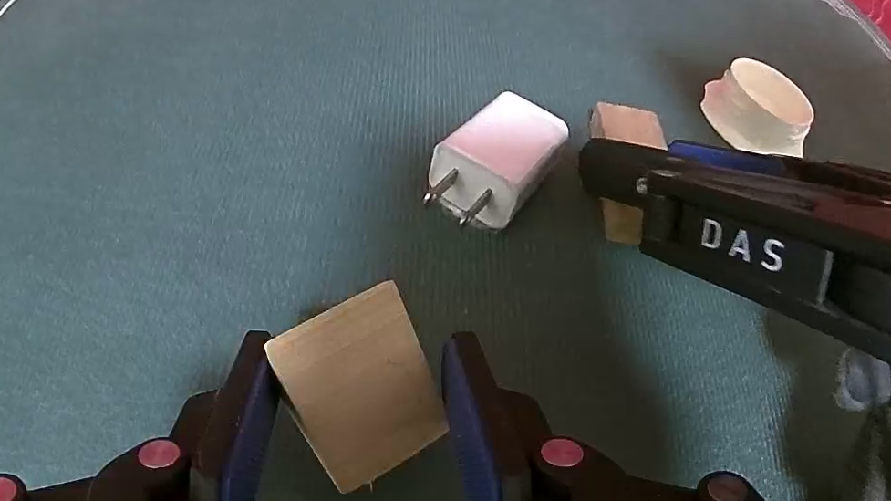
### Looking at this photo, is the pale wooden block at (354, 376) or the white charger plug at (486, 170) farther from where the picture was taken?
the white charger plug

